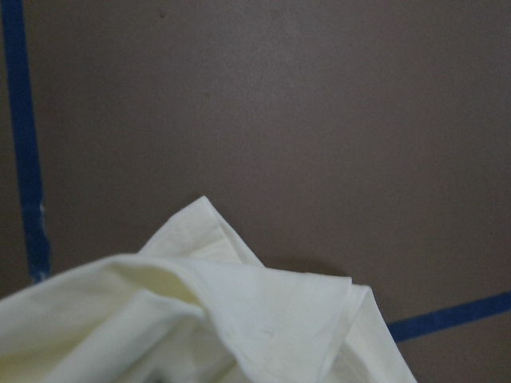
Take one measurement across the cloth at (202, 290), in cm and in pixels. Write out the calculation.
True size ≈ 16.5 cm
Opposite edges: (24, 290), (370, 290)
Size in the image = 370 - 24 = 346 px
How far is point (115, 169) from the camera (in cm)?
18.4
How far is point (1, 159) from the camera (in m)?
0.176
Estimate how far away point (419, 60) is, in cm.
23.1
